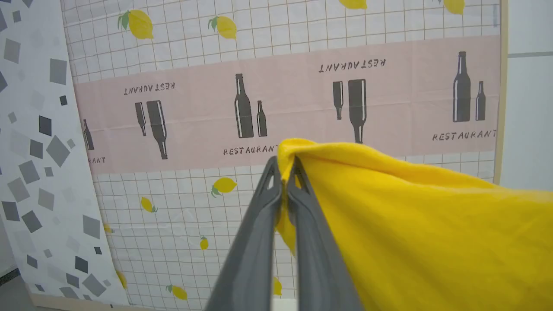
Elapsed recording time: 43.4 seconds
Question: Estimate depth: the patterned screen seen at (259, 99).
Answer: 60.9 cm

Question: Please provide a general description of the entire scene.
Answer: A gripper with dark grey jaws is holding a piece of bright yellow fabric in the foreground. Behind it hangs a light backdrop with a grid pattern, lemons, and a pink band printed with bottles and lettering. A white sheet with scattered grey squares is visible on the left.

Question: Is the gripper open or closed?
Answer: Closed on an item

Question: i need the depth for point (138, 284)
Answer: 76.6 cm

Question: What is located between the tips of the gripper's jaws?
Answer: A portion of yellow fabric is between the tips of the jaws.

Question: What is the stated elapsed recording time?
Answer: The stated elapsed recording time is 43.4 seconds.

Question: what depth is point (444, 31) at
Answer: 53.9 cm

